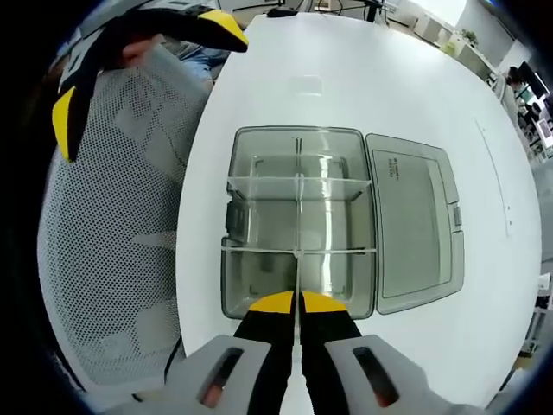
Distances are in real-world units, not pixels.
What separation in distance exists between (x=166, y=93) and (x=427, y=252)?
0.366 metres

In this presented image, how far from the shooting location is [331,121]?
0.207m

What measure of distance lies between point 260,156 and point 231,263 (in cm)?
11.9

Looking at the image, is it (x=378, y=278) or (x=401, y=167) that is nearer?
(x=378, y=278)

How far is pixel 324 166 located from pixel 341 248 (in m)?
0.088

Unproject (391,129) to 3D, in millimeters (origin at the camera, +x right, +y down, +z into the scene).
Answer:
(139, -113, 206)

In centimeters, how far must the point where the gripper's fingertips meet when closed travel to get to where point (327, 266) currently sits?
4.8

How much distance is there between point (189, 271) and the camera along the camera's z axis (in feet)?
0.552

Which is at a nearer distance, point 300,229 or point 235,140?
point 235,140

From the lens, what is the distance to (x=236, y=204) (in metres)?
0.146

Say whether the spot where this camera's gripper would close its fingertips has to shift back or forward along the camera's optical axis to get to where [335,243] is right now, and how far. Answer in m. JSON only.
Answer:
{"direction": "forward", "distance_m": 0.046}

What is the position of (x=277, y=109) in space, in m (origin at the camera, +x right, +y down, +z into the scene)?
(-0.017, -0.134, 0.213)

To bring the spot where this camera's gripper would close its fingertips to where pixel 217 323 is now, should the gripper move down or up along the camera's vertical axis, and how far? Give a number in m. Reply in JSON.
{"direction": "down", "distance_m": 0.063}

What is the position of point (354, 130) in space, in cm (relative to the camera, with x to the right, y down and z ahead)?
(6.0, -7.5, 15.2)

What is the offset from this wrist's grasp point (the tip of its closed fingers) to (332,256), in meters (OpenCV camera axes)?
(0.029, -0.012, 0.043)

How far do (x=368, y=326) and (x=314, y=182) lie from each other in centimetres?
15.7

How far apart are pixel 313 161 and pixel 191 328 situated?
23.5 centimetres

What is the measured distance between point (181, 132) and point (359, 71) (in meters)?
0.310

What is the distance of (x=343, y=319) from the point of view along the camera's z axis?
72 millimetres

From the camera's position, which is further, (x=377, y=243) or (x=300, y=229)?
(x=300, y=229)

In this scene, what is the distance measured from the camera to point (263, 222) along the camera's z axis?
179mm

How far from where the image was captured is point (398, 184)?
0.154 meters

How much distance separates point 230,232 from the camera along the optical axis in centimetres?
13.5

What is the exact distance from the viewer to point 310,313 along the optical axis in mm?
80

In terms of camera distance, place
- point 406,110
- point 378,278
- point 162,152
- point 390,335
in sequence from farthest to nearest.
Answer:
point 406,110 → point 162,152 → point 390,335 → point 378,278

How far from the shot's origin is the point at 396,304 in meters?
0.122

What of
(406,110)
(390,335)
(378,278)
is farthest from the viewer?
(406,110)
